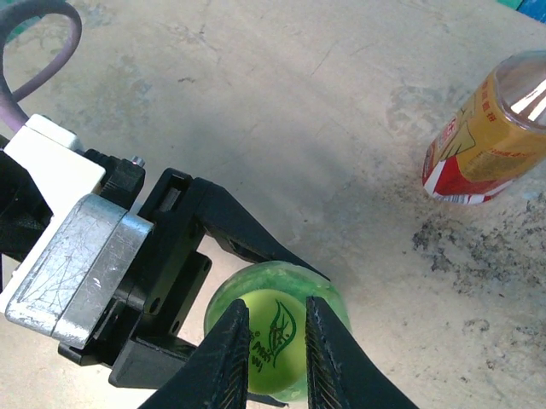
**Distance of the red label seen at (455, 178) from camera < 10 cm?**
No

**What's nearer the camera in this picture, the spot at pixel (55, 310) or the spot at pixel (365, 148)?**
The spot at pixel (55, 310)

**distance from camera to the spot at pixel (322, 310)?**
About 8.2 cm

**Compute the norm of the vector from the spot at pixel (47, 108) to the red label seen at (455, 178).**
About 47.7 cm

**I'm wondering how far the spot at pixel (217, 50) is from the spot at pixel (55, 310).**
About 40.5 cm

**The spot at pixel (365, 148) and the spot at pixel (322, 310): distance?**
About 30.7 cm

